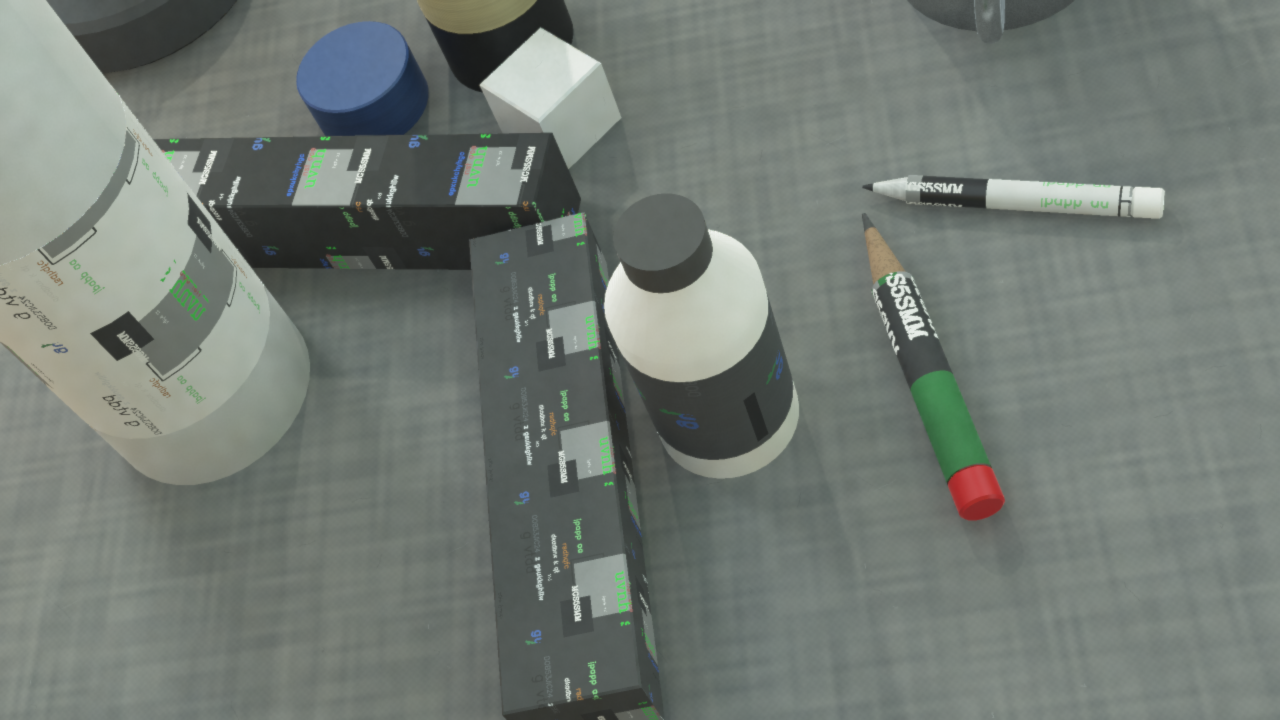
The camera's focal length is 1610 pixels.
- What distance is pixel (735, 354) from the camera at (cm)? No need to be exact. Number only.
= 53
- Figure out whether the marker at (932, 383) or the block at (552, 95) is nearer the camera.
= marker
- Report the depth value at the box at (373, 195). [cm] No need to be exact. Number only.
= 65
